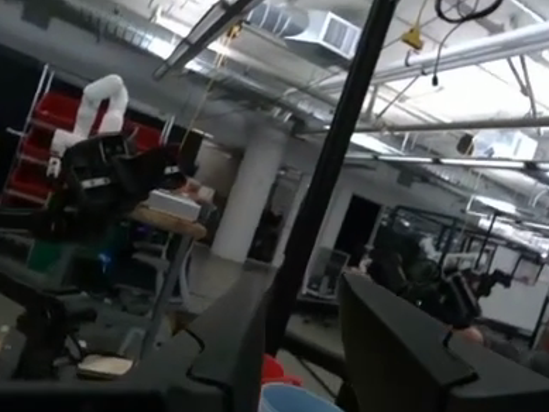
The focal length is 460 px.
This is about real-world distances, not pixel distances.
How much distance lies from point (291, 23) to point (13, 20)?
8.677 feet

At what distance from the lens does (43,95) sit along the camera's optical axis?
4.047m

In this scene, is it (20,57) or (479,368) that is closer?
(479,368)

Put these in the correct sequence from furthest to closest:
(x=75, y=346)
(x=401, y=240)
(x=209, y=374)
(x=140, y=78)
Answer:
(x=401, y=240)
(x=140, y=78)
(x=75, y=346)
(x=209, y=374)

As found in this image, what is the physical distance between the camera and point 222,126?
5.237 meters

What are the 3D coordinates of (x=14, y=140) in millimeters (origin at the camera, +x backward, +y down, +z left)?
(-3999, -583, 2309)

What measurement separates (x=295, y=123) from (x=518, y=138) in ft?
7.969

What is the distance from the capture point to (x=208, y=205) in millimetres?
3015

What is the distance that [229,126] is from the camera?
5.262 meters

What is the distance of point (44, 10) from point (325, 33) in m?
2.743

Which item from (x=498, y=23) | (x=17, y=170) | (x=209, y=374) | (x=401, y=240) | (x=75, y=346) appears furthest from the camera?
(x=401, y=240)

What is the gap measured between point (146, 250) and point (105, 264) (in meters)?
0.262

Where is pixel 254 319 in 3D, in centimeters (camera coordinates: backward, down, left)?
(-8.0, 2.0, 0.4)

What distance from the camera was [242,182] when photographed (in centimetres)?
536.9

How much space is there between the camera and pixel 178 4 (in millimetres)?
4220

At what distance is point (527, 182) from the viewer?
16.933 ft

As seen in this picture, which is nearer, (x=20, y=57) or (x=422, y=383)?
(x=422, y=383)

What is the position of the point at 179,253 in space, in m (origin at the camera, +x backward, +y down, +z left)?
(-2.795, 0.292, 0.582)

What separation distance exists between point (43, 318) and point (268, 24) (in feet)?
12.110

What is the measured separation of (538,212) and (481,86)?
1836 millimetres

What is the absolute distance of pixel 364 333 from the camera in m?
0.085

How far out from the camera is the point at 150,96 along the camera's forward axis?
4.870 meters

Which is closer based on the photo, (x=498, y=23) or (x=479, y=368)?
(x=479, y=368)
